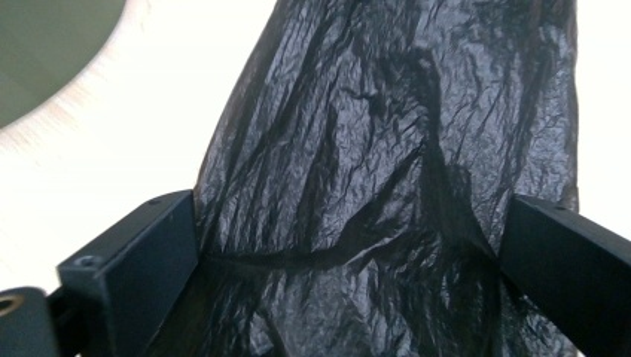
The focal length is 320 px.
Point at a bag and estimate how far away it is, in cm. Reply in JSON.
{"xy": [386, 162], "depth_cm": 9.8}
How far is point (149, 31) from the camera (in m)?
0.13
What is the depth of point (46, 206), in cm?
10.2
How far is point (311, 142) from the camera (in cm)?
9.9
